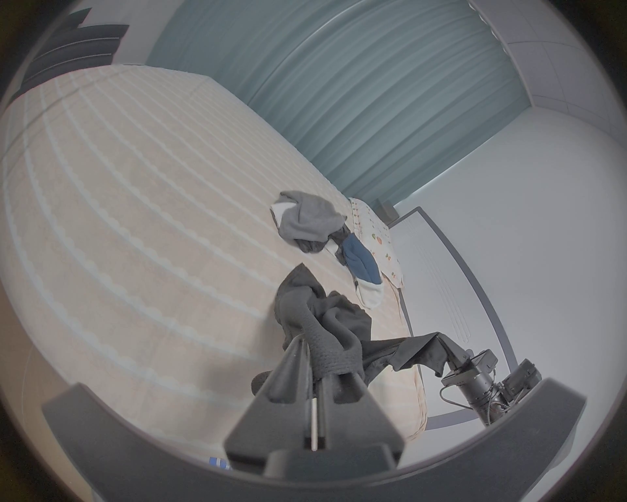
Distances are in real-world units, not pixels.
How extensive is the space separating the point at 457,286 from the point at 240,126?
135.9cm

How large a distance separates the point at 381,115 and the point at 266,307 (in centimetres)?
161.1

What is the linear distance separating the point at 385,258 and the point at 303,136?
120.3cm

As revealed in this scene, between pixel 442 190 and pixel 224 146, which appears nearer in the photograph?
pixel 224 146

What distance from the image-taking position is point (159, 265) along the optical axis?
0.204 metres

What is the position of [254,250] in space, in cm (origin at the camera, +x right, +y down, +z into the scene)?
(-12.9, 0.0, 36.8)

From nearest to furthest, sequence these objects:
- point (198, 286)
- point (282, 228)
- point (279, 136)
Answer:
point (198, 286) → point (282, 228) → point (279, 136)

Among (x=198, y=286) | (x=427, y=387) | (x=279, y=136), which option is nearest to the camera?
(x=198, y=286)

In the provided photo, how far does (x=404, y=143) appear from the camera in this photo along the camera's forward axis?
48.88 inches

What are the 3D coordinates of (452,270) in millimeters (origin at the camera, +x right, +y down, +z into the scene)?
(797, 117, 788)

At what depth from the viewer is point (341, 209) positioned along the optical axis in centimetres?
104.7

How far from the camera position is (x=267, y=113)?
118.7 centimetres

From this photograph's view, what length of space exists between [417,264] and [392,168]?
962 millimetres

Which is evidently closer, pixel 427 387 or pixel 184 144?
pixel 184 144

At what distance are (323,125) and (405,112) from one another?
28.07 inches

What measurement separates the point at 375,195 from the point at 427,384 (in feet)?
5.248

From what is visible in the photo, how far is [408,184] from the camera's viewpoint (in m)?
1.498

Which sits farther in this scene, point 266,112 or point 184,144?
point 266,112

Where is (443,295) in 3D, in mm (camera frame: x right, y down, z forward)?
(704, 243, 751)

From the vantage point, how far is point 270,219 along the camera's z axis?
467 millimetres

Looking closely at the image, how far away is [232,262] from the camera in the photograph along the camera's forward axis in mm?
309

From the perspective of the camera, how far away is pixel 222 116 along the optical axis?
1.924 ft

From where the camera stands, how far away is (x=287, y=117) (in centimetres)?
120.2
